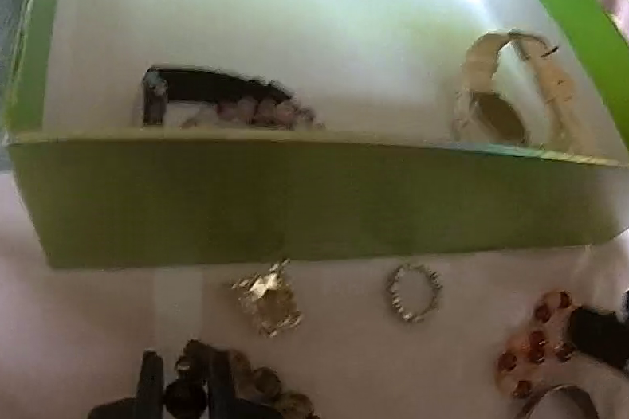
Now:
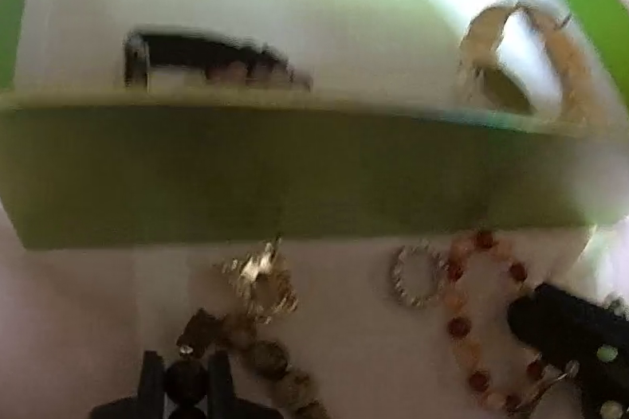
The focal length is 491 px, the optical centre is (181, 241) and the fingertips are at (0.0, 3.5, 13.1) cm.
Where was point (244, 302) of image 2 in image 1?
[251, 317]
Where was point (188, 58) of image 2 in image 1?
[201, 94]
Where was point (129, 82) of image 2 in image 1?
[148, 117]
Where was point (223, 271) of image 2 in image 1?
[233, 288]
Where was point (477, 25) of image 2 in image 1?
[474, 53]
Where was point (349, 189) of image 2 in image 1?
[351, 214]
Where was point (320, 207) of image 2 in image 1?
[321, 232]
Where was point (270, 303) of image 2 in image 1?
[276, 318]
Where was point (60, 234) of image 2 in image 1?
[85, 256]
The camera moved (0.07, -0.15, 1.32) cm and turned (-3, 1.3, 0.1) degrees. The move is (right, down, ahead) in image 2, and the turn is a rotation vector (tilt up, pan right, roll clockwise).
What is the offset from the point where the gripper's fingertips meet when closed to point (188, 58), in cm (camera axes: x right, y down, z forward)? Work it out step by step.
In image 1: (201, 94)
Lens distortion: small
With the camera's turn undone = (201, 94) rotated by (3, -1.3, -0.1) degrees = (190, 66)
Parallax in y = 66 − 58 = 8 px, too small to triangulate
Depth by eye ≈ 15.4 cm
Right of the camera ≈ 0.2 cm
Down from the camera ≈ -6.1 cm
From the fingertips = (right, down, depth) − fingertips = (0.2, -6.1, 15.4) − (0.0, 3.5, 13.1) = (0.2, -9.6, 2.3) cm
Is that point where the fingertips would close? no
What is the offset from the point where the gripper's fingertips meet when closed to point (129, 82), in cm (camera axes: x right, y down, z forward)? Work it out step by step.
In image 1: (148, 117)
Lens distortion: small
With the camera's turn undone = (148, 117) rotated by (3, -1.3, -0.1) degrees = (136, 89)
Parallax in x = 136 − 129 = 7 px, too small to triangulate
Depth by eye ≈ 13.1 cm
Right of the camera ≈ -1.4 cm
Down from the camera ≈ -4.4 cm
From the fingertips = (right, down, depth) − fingertips = (-1.4, -4.4, 13.1) − (0.0, 3.5, 13.1) = (-1.4, -7.9, 0.0) cm
Is that point where the fingertips would close? no
